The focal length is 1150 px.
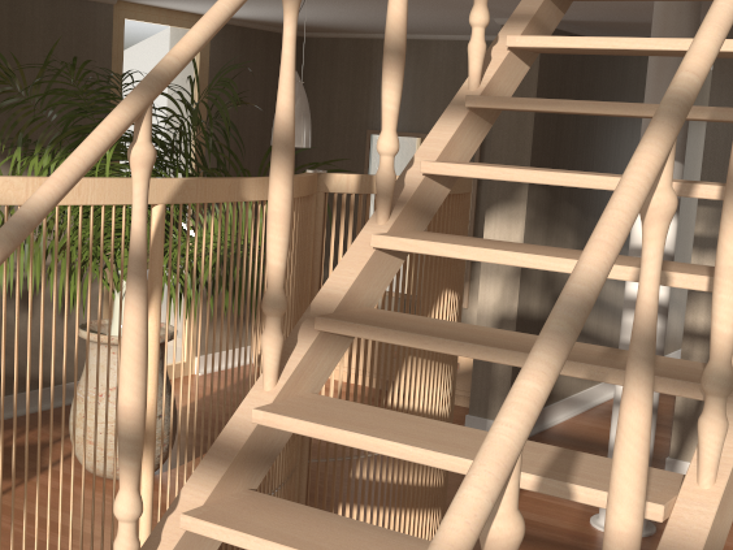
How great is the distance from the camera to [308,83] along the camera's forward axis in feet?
27.9

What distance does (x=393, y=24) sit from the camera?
8.80ft

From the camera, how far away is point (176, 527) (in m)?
2.23

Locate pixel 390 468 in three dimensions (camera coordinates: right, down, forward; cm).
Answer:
(7, 55, 327)

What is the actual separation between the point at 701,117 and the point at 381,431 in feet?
3.53

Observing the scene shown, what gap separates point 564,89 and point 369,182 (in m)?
3.94

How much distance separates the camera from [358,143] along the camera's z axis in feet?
27.3

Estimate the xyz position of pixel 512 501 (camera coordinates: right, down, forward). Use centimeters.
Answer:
(16, 24, 122)

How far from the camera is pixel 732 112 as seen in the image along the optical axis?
262 centimetres

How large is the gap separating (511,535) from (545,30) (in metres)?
2.36

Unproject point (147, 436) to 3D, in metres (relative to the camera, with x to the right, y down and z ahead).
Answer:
(-0.45, 0.33, 2.34)

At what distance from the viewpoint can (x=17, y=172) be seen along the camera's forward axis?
17.5 feet

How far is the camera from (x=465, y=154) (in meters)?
3.02

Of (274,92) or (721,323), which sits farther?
(274,92)

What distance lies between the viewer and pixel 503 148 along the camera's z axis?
258 inches

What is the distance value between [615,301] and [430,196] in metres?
5.32

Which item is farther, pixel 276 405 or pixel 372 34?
pixel 372 34

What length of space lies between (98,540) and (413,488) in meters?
1.90

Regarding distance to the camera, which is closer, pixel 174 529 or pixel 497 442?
pixel 497 442

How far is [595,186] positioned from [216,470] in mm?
1043

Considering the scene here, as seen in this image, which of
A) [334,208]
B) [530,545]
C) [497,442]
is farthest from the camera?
[530,545]

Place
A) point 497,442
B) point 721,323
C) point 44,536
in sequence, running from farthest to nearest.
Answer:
1. point 44,536
2. point 721,323
3. point 497,442

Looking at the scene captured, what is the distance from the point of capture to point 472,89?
306 cm
